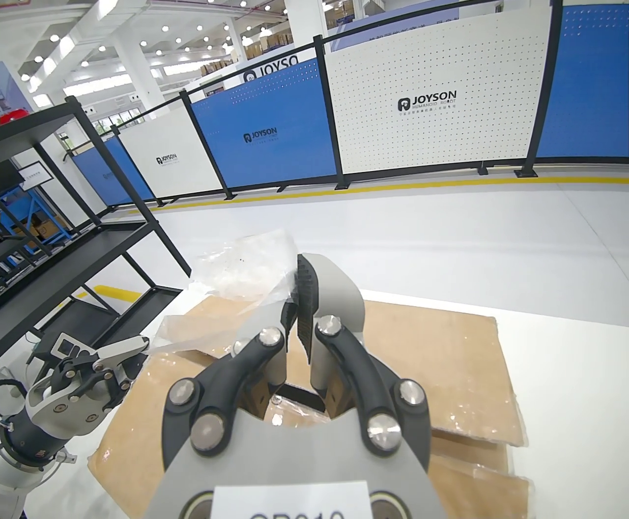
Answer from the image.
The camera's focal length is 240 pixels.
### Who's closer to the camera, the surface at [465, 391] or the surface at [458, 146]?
the surface at [465, 391]

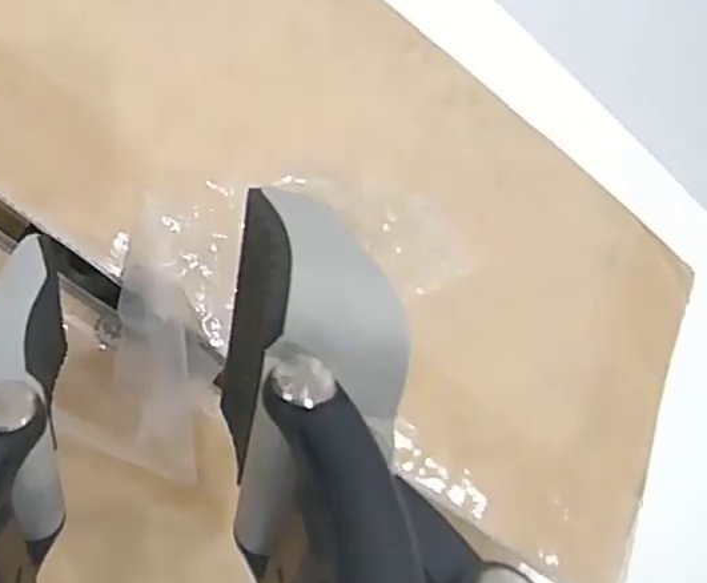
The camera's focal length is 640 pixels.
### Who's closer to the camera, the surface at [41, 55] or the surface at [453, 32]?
the surface at [41, 55]

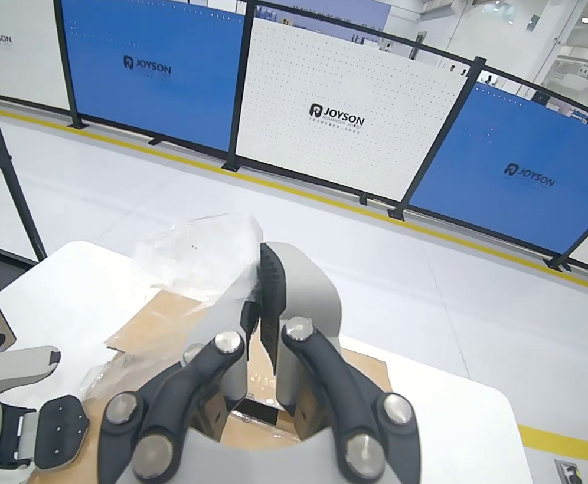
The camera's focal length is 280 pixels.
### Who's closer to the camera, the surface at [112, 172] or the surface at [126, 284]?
the surface at [126, 284]

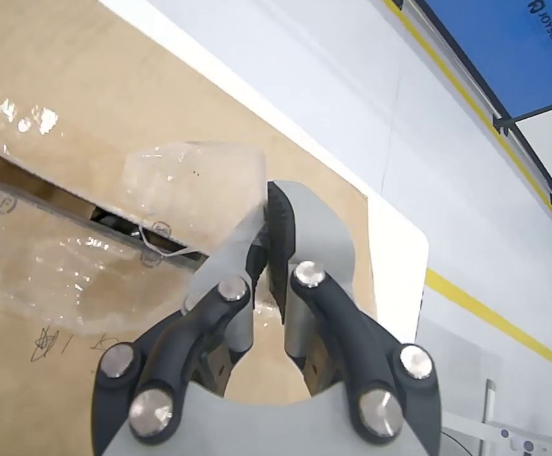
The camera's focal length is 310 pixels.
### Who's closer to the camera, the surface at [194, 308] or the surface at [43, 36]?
the surface at [194, 308]

